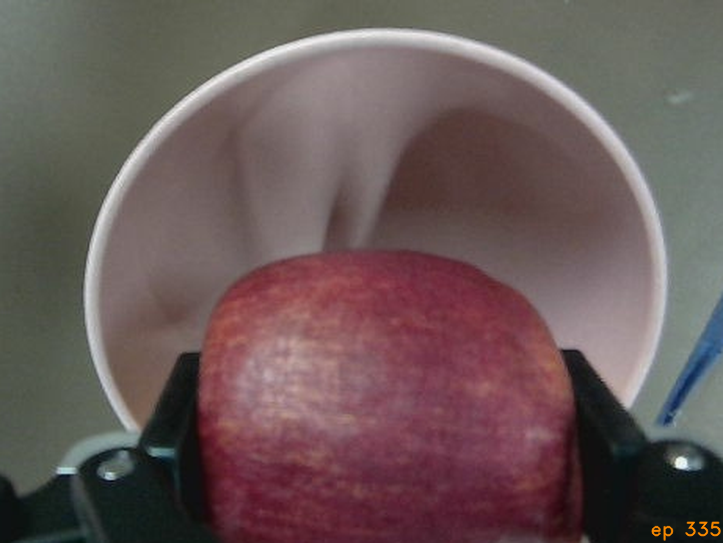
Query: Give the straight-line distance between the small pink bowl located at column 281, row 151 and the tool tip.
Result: The gap is 6.9 cm.
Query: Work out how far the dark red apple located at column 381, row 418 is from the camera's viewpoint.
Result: Close to 11.9 cm.
